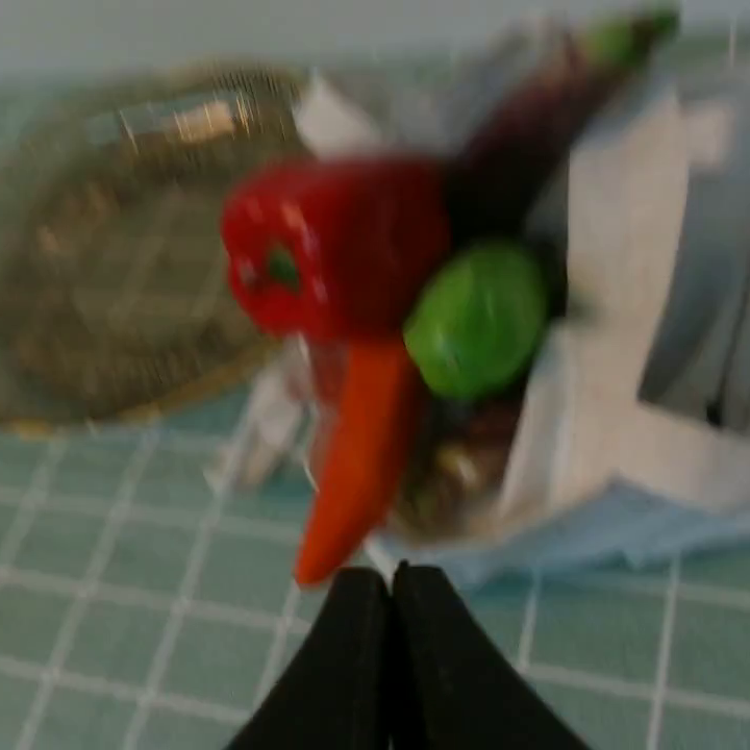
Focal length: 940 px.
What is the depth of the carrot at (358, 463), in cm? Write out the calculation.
Real size ≈ 2.9 cm
Edges: (326, 455), (402, 474)
Apparent size = sqrt((402 - 326)^2 + (474 - 455)^2) = 78 px
Distance from the camera = focal length * real size / apparent size = 940 * 2.9 / 78 = 34.9 cm
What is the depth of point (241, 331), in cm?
45.4
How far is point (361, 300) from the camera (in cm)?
35.4
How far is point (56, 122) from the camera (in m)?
0.576
